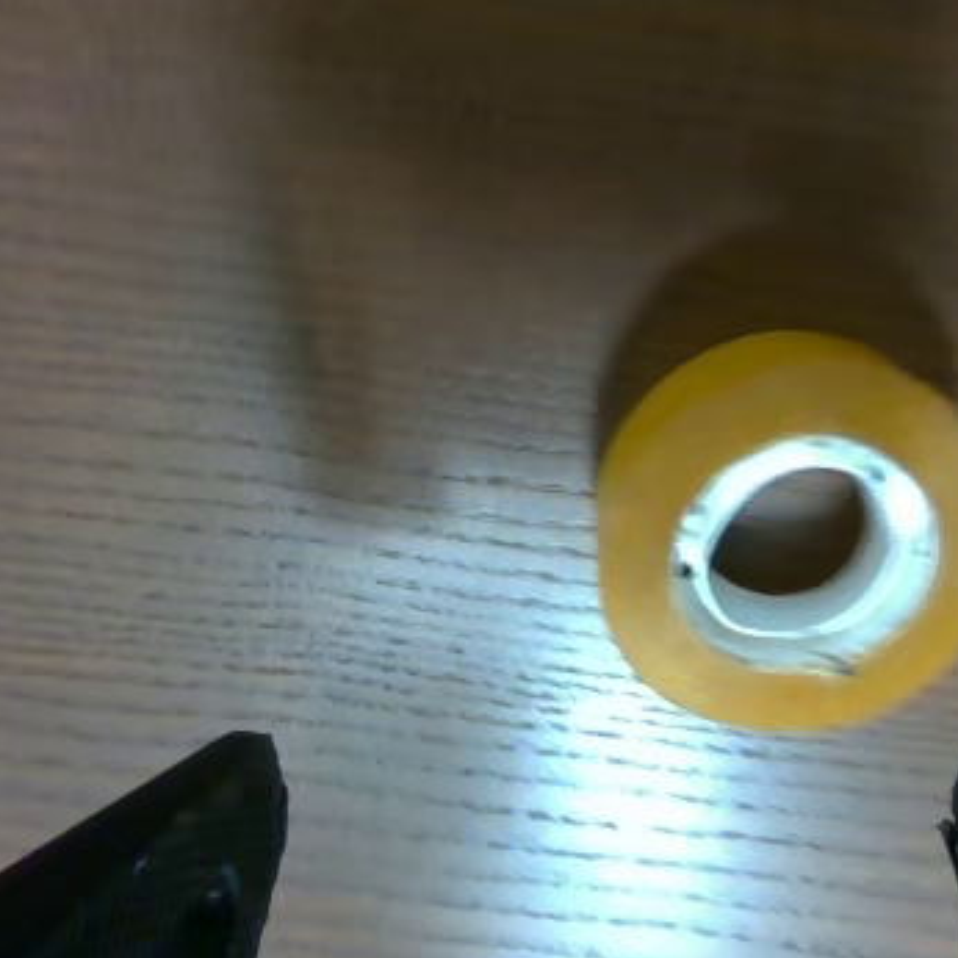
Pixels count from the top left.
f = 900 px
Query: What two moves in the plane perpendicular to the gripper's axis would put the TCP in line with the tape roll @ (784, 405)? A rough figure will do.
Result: 0.02 metres right, 0.03 metres up
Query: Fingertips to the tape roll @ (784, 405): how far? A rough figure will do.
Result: 0.05 metres
